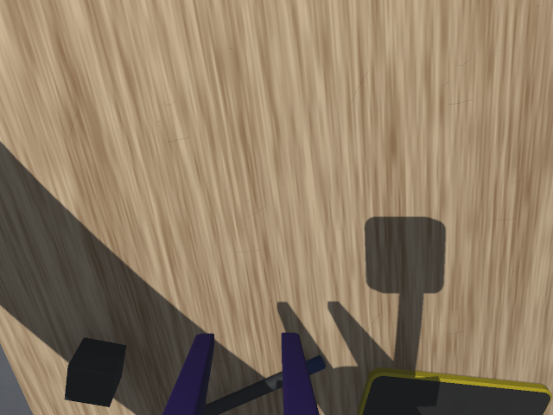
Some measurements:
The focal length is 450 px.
Any idea how far the phone @ 448,395 is from the block @ 95,372?
[A] 43.6 cm [B] 25.5 cm [C] 14.9 cm [D] 74.6 cm
Answer: B
Any idea how far pixel 180,163 is from the pen @ 257,389?
[A] 11.9 cm [B] 17.7 cm
Answer: B
Any idea how far pixel 65,300 is from pixel 480,137?
[A] 16.1 cm [B] 29.1 cm
Answer: B
Any idea how far pixel 445,200 is from pixel 172,220?
[A] 17.4 cm [B] 82.5 cm [C] 37.9 cm [D] 8.0 cm
Answer: A
Any idea how far pixel 215,144 is from pixel 48,247?
[A] 6.6 cm [B] 1.7 cm [C] 3.3 cm [D] 13.1 cm
Answer: D
Please report the distance between the lens and the phone @ 448,395.
[A] 34.3 cm [B] 20.7 cm [C] 56.8 cm [D] 12.5 cm
Answer: A
